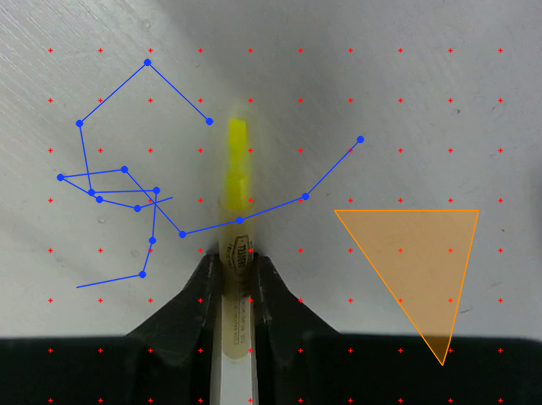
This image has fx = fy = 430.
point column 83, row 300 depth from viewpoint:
157 mm
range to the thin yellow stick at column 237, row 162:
117 mm
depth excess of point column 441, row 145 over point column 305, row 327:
39 mm
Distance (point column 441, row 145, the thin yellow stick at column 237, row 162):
57 mm
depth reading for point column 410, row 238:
146 mm
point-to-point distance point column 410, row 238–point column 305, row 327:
75 mm
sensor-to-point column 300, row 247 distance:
146 mm
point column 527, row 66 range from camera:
110 mm
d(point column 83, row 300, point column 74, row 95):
84 mm
